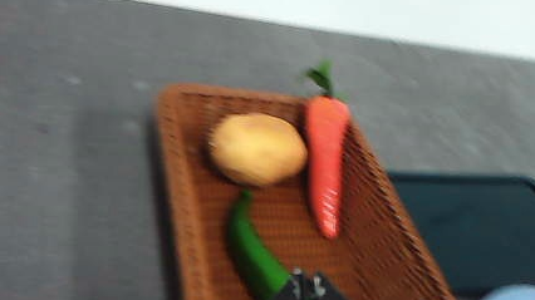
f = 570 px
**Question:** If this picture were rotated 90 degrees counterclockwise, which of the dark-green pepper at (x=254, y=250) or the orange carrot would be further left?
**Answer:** the orange carrot

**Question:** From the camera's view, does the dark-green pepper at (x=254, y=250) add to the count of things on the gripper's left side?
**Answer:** yes

